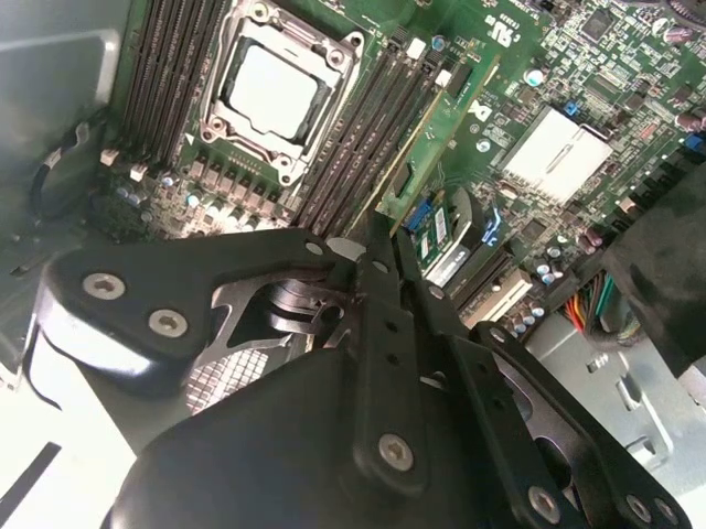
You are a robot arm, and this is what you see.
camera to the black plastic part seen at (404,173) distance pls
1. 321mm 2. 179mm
2

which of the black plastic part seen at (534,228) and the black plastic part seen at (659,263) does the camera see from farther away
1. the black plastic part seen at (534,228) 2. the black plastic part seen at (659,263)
1

